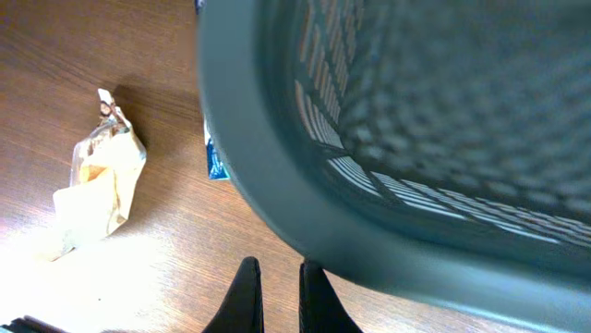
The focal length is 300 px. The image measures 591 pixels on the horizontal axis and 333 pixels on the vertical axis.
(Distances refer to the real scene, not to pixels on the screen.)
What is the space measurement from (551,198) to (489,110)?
0.355 feet

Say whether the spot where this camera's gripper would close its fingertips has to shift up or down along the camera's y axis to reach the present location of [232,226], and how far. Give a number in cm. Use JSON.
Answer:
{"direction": "down", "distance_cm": 3.9}

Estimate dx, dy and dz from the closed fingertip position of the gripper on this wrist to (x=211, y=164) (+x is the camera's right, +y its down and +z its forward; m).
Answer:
(-0.089, -0.037, 0.222)

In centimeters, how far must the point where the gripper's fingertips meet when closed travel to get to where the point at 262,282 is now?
28.9

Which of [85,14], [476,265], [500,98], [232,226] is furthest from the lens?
[85,14]

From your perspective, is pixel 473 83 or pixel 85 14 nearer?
pixel 473 83

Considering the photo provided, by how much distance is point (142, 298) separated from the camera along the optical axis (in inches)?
15.00

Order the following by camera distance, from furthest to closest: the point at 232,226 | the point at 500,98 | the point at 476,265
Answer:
the point at 232,226
the point at 500,98
the point at 476,265

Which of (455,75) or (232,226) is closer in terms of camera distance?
(455,75)

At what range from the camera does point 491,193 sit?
0.309 meters

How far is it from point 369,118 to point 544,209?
0.200 meters

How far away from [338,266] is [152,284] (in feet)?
1.245

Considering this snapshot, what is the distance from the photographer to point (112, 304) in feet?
1.266

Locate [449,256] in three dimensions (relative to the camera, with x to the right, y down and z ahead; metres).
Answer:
(0.038, 0.022, 0.075)

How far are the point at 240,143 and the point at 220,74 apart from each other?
21 mm

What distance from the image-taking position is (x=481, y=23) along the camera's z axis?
12.40 inches

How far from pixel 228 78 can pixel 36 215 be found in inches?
18.45

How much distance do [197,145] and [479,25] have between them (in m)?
0.348

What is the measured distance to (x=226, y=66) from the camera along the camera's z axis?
0.085 meters

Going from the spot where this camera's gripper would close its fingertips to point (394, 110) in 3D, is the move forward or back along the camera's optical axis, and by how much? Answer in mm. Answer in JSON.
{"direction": "forward", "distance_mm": 228}

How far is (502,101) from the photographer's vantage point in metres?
0.311

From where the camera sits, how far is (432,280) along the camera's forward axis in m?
0.075

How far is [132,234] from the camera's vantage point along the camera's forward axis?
38.5 cm

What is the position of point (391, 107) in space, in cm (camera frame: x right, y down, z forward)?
(10.2, -6.4, 32.4)

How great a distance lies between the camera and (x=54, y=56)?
1.332ft

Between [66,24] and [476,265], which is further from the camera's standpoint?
[66,24]

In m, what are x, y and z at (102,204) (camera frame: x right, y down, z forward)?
(-0.222, 0.043, 0.339)
